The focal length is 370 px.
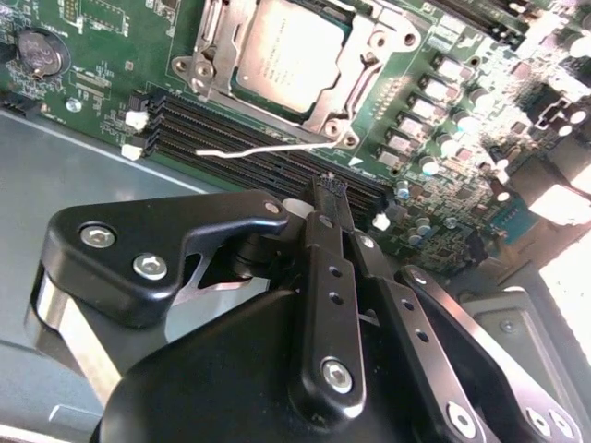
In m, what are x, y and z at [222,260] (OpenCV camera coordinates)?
(-0.022, 0.012, 0.108)

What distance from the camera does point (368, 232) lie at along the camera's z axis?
8.35 inches

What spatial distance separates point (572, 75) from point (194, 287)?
18.9cm

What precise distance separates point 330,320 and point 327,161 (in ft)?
0.47

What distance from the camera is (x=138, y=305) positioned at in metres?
0.07

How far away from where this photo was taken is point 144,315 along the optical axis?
0.07 m

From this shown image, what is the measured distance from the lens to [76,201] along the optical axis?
0.18m

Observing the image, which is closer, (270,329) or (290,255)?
(270,329)

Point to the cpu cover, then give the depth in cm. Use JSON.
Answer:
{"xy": [365, 69], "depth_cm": 16.8}

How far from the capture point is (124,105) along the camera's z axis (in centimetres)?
19.8

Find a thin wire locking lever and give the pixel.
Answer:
(267, 149)

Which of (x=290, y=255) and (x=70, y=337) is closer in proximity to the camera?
(x=70, y=337)

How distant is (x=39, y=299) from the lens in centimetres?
7.6

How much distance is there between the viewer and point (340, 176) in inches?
8.29

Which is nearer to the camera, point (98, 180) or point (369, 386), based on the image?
point (369, 386)

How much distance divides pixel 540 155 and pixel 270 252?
0.17 m

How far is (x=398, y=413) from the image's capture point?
2.76 inches

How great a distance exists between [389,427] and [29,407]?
0.11 metres

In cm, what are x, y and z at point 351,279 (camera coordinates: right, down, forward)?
(1.4, 1.5, 9.3)
